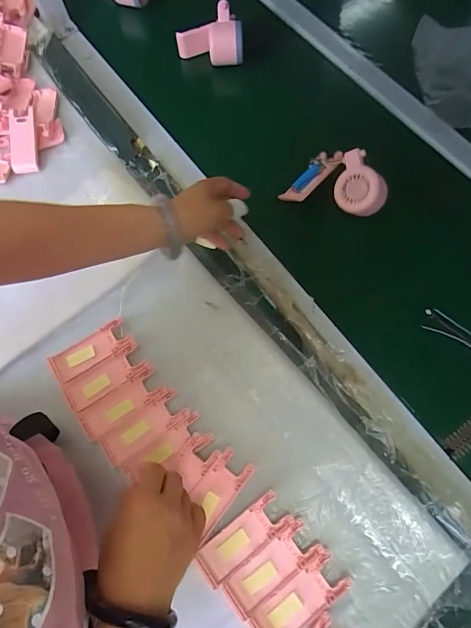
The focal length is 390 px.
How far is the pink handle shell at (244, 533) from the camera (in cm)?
40.5
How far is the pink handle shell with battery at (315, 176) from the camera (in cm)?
54.9
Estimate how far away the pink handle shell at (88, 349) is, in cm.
48.4
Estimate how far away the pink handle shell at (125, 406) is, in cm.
46.2
